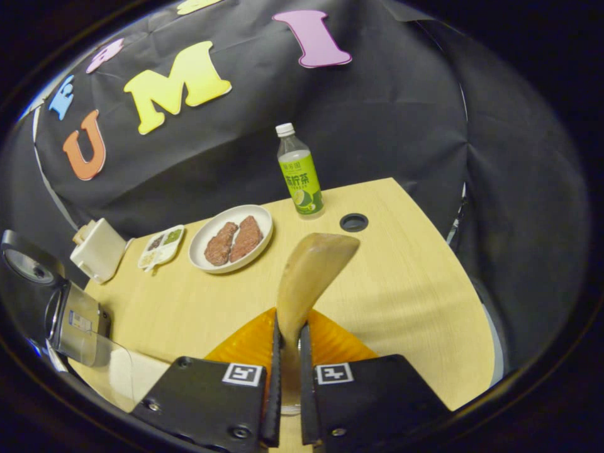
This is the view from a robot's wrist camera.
Quick one: depth of the point at (369, 144) (millimeters)?
551
Is the point at (224, 253) in excess of 250 millimeters from the lens? Reply YES or NO.
YES.
Tell me how far into the scene the point at (224, 299) sits, measured from the camera. [millimeters]
299
Could you estimate how far the point at (408, 255) is from the camera (millimeters)?
275
I need to know which is nearer the camera, the point at (403, 143) or the point at (219, 350).
point at (219, 350)
Estimate depth: the point at (366, 238). [millimeters]
329
Kindly provide the distance between the point at (224, 299) and the point at (219, 350). [millimeters]
246
